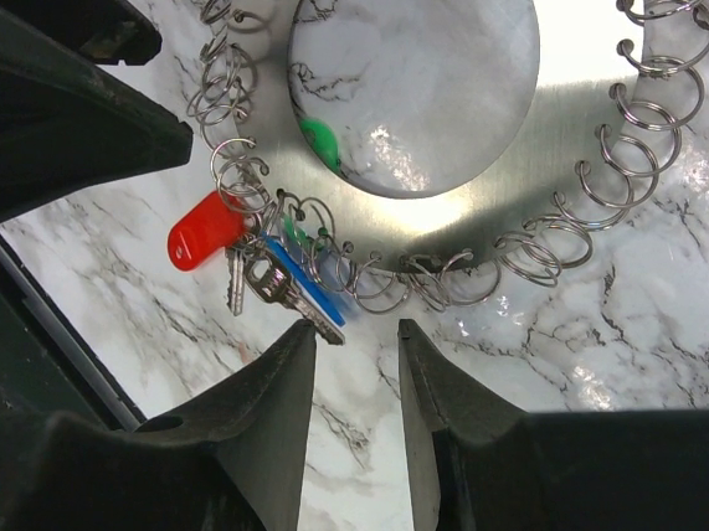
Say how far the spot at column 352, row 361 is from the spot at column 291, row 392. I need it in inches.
~4.1 in
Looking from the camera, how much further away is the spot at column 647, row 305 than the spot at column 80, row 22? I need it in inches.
~0.9 in
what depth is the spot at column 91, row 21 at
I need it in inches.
~5.2 in
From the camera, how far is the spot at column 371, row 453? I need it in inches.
~8.7 in
